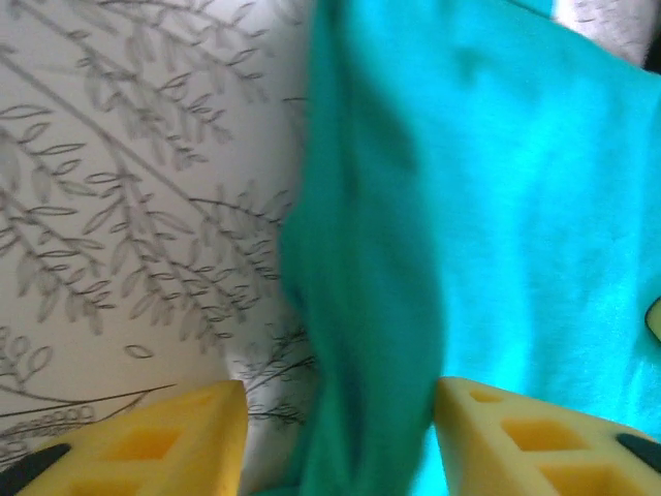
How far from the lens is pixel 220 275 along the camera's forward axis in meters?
0.094

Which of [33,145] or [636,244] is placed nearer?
[33,145]

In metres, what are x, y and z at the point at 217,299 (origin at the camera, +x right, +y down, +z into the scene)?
(-0.027, 0.012, 0.094)

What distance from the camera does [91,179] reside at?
7.6cm

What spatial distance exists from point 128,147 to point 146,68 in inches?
0.62

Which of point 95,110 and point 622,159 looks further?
point 622,159

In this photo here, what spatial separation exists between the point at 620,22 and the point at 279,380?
9.13 inches

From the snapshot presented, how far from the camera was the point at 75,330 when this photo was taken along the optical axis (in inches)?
3.06

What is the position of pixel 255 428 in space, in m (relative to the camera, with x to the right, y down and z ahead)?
(-0.021, 0.048, 0.106)

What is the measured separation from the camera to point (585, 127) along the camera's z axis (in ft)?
0.451

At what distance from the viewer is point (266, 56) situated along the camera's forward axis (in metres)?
0.092

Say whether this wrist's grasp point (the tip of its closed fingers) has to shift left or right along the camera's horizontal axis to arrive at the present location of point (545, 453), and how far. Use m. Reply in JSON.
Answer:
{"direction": "right", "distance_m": 0.030}

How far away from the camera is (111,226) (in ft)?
0.259

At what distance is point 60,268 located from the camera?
75 mm

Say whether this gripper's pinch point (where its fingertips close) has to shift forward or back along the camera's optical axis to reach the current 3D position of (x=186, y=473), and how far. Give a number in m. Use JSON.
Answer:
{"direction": "back", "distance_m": 0.034}

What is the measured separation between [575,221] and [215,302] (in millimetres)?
127

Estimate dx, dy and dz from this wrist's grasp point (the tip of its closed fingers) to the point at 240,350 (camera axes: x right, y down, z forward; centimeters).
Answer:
(-2.5, -0.9, 0.6)

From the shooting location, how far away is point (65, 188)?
0.241ft

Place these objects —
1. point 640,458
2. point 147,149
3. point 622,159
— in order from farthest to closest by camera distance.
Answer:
point 622,159 > point 147,149 > point 640,458

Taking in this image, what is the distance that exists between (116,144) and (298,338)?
6.4 centimetres

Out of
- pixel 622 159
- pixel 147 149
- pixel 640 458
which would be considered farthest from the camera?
pixel 622 159

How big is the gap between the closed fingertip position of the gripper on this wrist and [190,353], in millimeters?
36

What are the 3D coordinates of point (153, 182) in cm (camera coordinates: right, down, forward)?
(-3.7, -1.4, 8.2)

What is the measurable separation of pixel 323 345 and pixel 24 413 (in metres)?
0.062

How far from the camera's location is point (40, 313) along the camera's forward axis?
7.4 cm

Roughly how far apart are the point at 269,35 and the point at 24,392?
0.292 ft

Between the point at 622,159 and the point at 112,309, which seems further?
the point at 622,159
